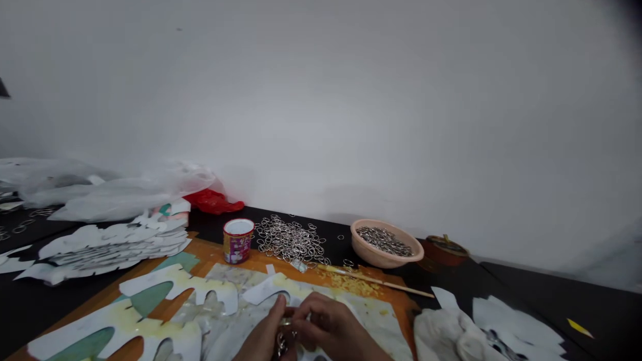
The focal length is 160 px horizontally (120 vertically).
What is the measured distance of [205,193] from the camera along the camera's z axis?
0.525 m

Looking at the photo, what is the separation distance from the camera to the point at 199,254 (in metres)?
0.369

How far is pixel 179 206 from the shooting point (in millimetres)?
448

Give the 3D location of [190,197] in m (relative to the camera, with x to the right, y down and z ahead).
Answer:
(-0.456, 0.082, 0.485)

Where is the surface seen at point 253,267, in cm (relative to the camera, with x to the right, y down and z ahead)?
(-16.8, 28.8, 38.2)

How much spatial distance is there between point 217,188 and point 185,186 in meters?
0.130

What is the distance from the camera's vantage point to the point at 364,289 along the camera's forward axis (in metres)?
0.415

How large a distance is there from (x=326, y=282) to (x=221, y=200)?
1.563ft

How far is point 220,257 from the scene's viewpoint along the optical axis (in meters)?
0.379

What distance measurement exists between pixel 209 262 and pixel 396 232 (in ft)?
1.831

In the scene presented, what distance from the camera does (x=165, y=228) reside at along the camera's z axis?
37.8 cm

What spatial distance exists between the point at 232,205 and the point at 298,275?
38.4cm

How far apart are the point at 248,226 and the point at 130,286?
0.263 meters

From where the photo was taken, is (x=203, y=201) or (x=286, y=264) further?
(x=203, y=201)

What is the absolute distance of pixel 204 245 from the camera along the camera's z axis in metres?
0.401

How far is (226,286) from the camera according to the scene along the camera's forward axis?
316 mm

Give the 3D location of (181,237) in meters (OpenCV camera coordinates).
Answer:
(-0.396, 0.219, 0.393)

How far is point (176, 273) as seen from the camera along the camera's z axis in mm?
305

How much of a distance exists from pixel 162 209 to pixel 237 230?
325 mm
